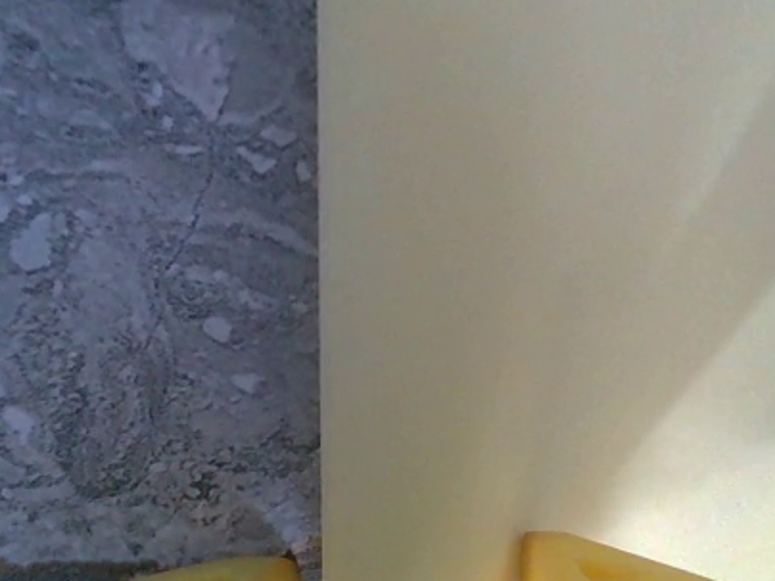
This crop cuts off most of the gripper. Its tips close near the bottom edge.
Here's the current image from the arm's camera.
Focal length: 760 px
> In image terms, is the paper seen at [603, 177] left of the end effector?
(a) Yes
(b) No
(b)
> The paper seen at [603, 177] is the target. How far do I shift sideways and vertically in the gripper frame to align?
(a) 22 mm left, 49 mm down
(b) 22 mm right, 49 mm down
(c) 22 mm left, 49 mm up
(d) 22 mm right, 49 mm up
(d)
